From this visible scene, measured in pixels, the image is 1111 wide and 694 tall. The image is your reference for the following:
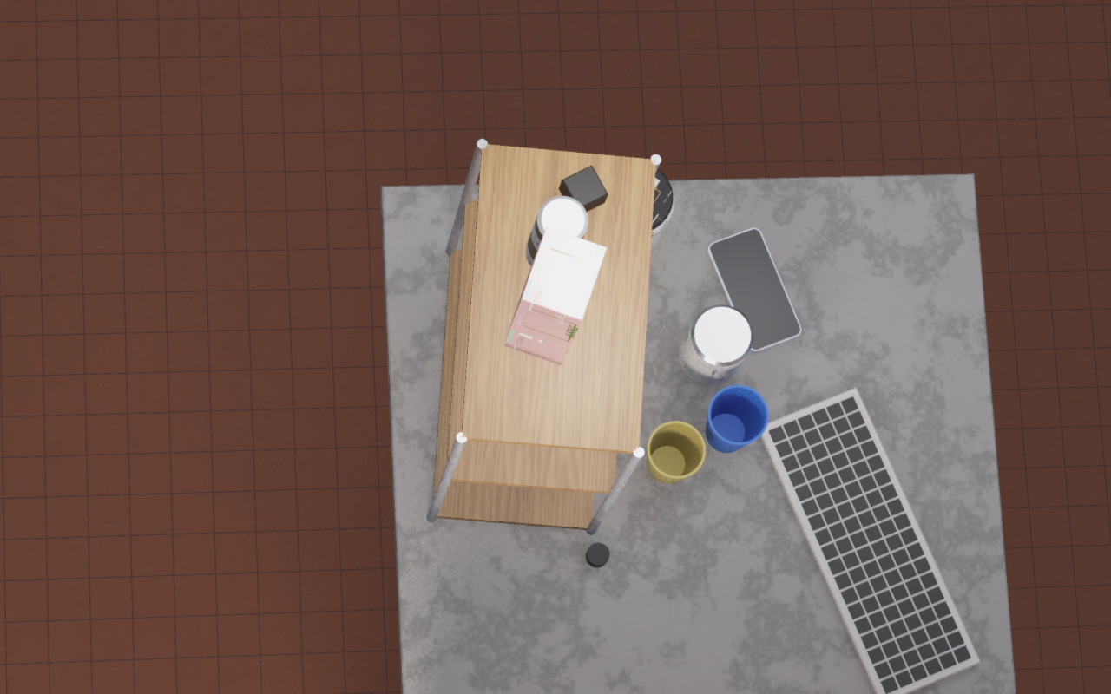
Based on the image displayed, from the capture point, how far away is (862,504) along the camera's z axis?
432.6cm

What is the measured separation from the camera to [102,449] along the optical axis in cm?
516.4

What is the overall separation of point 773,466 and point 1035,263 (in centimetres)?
115.8

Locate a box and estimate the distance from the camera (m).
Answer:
(555, 296), 3.696 m

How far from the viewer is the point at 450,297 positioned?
14.234ft

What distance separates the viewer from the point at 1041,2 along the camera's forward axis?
547.1 centimetres

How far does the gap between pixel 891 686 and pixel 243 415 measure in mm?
1276

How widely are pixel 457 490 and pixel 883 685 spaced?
0.546m

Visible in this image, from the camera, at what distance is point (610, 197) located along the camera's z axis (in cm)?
393.5

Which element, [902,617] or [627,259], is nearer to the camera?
[627,259]

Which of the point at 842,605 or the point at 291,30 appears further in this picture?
the point at 291,30

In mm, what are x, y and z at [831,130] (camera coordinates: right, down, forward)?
(405, -318, 5389)

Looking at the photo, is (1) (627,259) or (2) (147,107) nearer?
(1) (627,259)

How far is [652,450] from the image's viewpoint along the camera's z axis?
4.309 meters

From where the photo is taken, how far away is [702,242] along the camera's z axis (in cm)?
439.8

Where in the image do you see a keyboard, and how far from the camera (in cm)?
(868, 546), 431.5 cm

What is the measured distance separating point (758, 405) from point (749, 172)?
1.131 meters

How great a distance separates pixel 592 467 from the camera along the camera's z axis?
4.086m

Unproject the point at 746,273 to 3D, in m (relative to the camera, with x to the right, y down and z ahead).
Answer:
(0.229, -0.088, 4.387)
